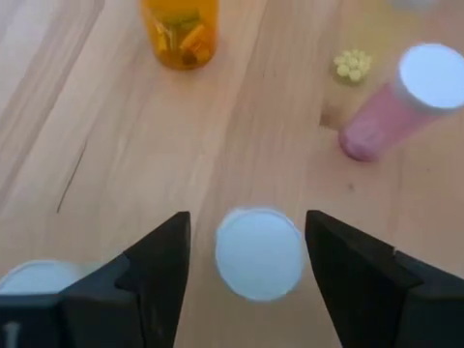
Which side of the pink bottle located at [408, 97] is the inner side, facing the orange bottle located at [181, 30], in the image, left or right? -> left
To start with the leftmost of the two items in the image, which should the arm pick up, the orange bottle located at [181, 30] or the pink bottle located at [408, 97]? -> the orange bottle
